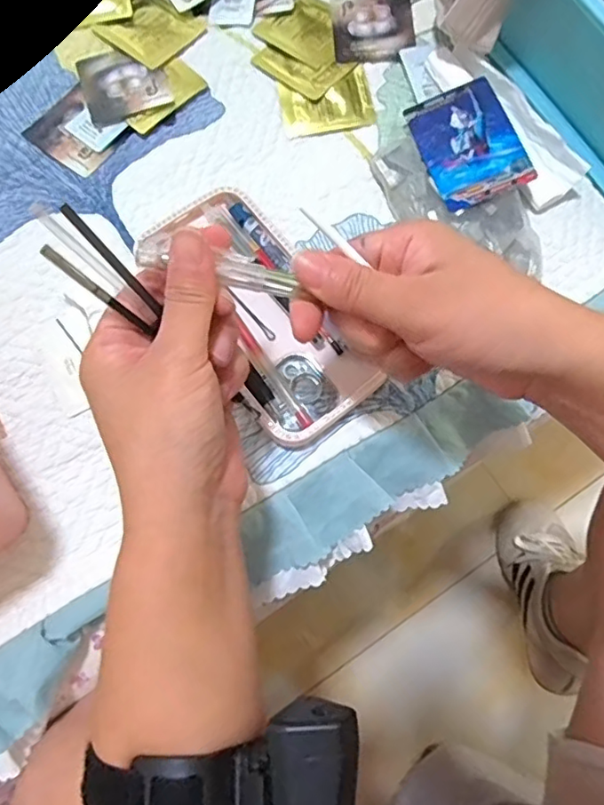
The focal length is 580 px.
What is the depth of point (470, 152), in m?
0.378
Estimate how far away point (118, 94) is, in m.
0.417
